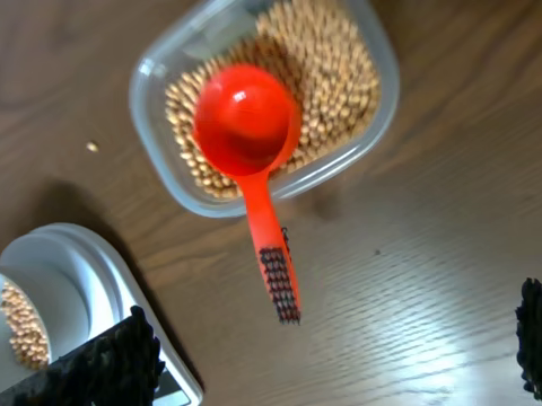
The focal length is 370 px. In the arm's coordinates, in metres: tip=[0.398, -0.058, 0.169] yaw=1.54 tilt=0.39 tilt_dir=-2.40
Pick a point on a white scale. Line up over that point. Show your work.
White scale: pixel (64, 247)
Going straight down, the gripper lands at: (394, 212)
Error right in the image: about -0.280 m
Error up in the image: about -0.042 m
Image right, in the arm's axes = (cos(yaw), sin(yaw)) = (cos(1.54), sin(1.54)) = (0.031, 1.000)
Image up, in the arm's axes = (-sin(yaw), cos(yaw)) = (-1.000, 0.031)
Move = error right * image right + error up * image up = -0.280 * (0.031, 1.000) + (-0.042) * (-1.000, 0.031) = (0.033, -0.281) m
Goal = tip + move = (0.398, -0.058) + (0.033, -0.281) = (0.431, -0.339) m
Length of the move = sqrt(0.033^2 + (-0.281)^2) = 0.283 m
Lined up before the move (within 0.02 m)? 0.283 >= 0.02, so no
